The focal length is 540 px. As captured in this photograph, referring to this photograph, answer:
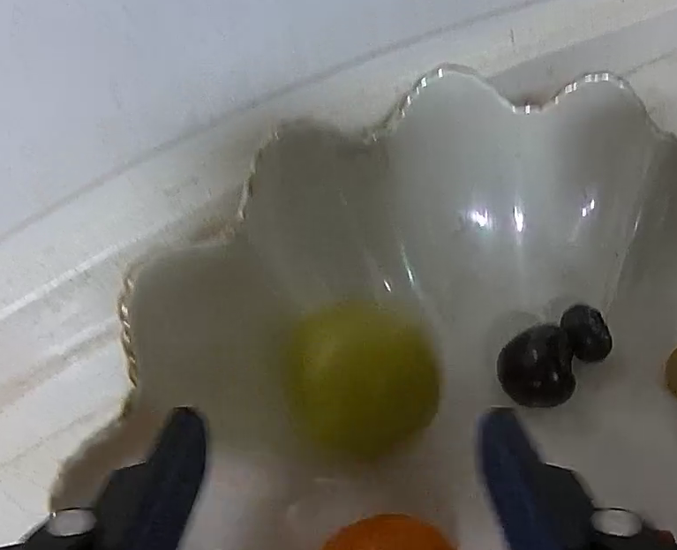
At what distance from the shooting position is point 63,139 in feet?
0.496

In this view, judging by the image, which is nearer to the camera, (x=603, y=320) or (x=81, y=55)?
(x=81, y=55)

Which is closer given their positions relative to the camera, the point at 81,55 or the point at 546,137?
the point at 81,55

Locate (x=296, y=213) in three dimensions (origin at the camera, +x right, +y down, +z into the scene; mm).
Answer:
(-13, -19, 166)

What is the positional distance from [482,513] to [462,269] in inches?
3.36

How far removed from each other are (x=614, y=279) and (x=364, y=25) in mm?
134

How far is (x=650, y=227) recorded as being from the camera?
7.20 inches

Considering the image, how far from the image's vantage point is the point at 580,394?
0.179m

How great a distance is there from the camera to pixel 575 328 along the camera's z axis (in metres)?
0.176

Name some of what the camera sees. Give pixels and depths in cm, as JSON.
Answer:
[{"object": "blurred green fruit", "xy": [363, 377], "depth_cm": 15.3}, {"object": "white scalloped bowl", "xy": [526, 156], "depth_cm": 18.3}]

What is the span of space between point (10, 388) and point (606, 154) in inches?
10.00

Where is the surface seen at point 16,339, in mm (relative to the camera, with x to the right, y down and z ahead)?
(-124, 25, 182)

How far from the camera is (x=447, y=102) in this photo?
0.578 ft

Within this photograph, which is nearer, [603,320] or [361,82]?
[603,320]

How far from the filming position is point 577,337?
0.574 ft

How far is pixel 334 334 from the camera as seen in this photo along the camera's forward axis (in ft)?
0.509

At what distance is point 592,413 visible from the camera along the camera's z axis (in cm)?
17.5

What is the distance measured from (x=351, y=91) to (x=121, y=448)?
0.151 metres
